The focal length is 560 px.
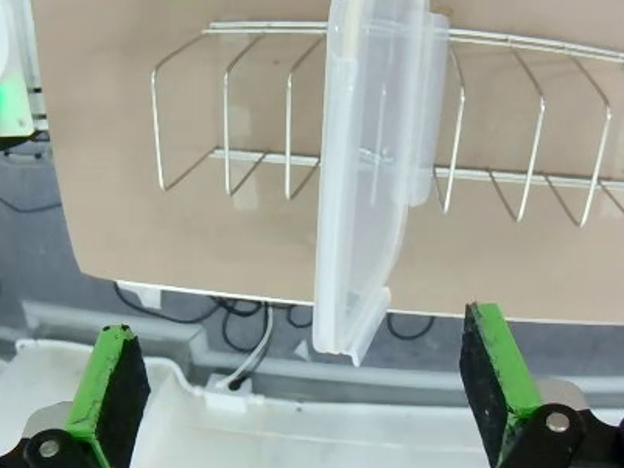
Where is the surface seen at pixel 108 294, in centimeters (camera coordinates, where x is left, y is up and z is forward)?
(66.1, -20.1, 175.1)

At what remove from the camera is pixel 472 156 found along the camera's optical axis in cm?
35.9

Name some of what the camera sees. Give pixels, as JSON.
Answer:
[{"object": "wire rack", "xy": [565, 156]}]

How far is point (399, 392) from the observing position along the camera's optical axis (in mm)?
1690

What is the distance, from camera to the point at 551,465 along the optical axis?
0.083 meters

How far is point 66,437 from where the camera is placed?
9.3 cm

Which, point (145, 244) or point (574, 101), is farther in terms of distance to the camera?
point (145, 244)

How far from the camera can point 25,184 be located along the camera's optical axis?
1636 millimetres

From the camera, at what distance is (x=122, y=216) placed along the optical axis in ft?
1.417

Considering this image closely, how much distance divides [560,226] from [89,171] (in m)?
0.354

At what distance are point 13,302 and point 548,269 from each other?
6.504ft

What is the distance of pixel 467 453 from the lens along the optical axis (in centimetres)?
148.4

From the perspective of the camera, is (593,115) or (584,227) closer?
(593,115)

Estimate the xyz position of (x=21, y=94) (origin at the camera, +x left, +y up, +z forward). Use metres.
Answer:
(0.319, 0.149, 0.549)

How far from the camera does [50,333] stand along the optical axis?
190.5 centimetres

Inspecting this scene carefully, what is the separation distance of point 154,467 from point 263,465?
0.314 meters

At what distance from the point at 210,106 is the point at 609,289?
12.64 inches

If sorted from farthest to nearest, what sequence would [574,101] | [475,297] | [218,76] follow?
1. [475,297]
2. [218,76]
3. [574,101]
